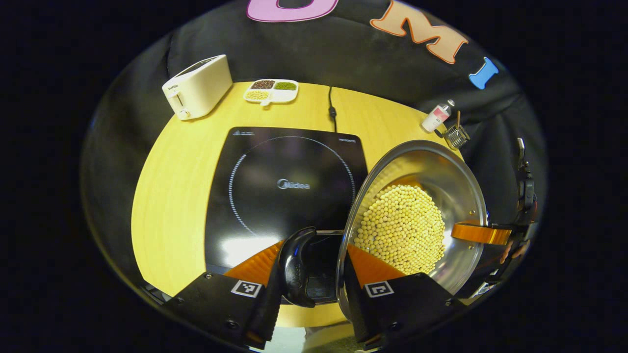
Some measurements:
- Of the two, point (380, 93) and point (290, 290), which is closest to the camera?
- point (290, 290)
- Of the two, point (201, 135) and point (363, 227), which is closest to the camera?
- point (363, 227)
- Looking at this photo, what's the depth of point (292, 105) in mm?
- 395 mm
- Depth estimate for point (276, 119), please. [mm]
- 361 mm
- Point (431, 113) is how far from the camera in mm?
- 404 mm
